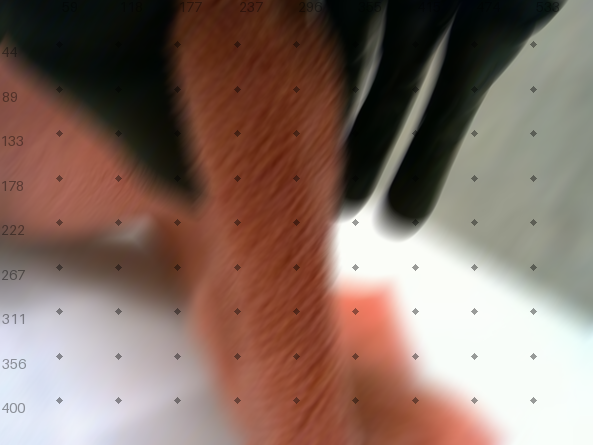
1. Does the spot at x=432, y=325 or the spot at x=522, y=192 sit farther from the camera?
The spot at x=522, y=192.
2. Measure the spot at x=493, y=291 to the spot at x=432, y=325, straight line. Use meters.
0.179 m.
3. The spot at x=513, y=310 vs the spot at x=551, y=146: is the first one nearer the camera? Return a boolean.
True
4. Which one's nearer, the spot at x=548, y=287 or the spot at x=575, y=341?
The spot at x=575, y=341.
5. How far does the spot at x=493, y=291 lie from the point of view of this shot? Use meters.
0.430 m.
